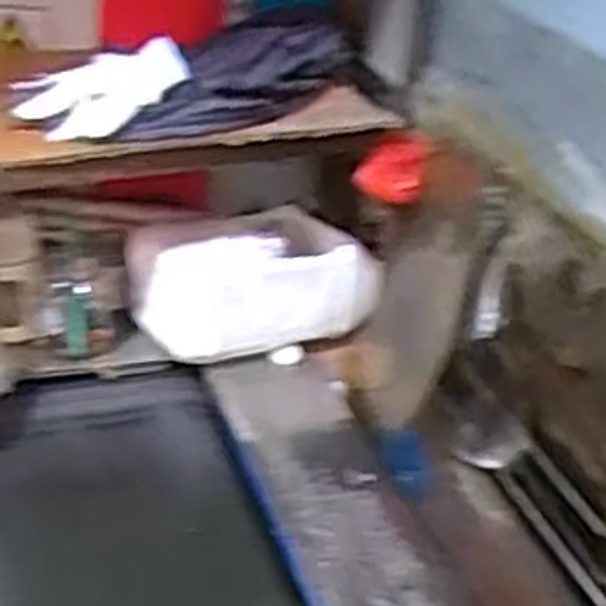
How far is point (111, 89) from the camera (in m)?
1.046
